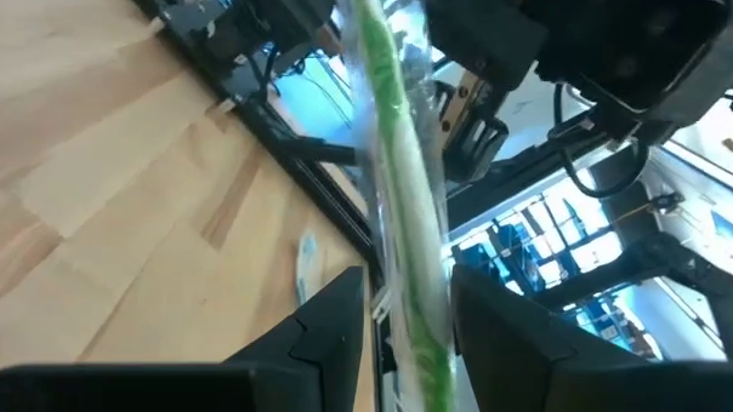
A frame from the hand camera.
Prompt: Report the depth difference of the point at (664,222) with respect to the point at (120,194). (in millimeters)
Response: 4342

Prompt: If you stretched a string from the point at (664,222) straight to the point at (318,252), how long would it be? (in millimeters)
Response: 5522

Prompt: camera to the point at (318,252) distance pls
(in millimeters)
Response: 491

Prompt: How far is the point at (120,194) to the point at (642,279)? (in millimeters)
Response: 689

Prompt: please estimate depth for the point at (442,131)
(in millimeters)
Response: 204

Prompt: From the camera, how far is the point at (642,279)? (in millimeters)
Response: 593

